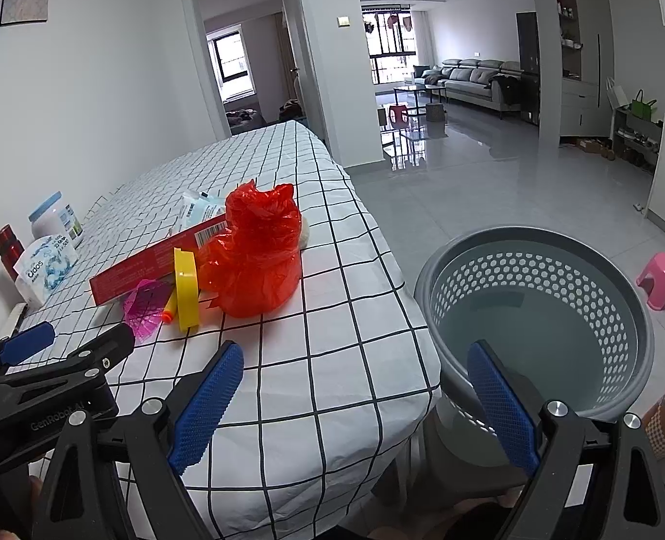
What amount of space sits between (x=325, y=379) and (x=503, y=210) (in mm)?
1864

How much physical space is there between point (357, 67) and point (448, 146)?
4.323ft

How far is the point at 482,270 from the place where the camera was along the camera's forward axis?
35.3 cm

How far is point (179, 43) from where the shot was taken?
59.65 inches

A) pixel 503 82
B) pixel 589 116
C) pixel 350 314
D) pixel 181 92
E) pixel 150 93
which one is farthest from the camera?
pixel 503 82

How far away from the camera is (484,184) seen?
1948mm

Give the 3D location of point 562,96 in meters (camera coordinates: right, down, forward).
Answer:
(2.399, -1.877, 2.058)

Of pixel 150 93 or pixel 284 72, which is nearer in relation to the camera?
pixel 150 93

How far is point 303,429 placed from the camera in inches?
6.69

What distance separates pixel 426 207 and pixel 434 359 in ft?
5.791

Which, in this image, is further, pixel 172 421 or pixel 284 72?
pixel 284 72

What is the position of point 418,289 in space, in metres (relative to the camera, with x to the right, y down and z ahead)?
(0.081, 0.019, 0.273)

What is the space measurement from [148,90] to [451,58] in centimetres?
607.9

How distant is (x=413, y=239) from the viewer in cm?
156.7

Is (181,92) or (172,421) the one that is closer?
(172,421)

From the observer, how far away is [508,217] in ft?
5.168

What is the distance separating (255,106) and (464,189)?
4.839 m

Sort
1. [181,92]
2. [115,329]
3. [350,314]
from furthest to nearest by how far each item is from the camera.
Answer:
[181,92] → [350,314] → [115,329]

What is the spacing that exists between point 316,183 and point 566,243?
0.374 metres

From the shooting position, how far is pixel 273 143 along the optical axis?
0.787m

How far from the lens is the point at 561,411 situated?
0.058 meters

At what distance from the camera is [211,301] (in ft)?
0.941

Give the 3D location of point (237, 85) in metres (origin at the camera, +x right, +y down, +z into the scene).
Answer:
(-2.054, -3.813, 5.145)
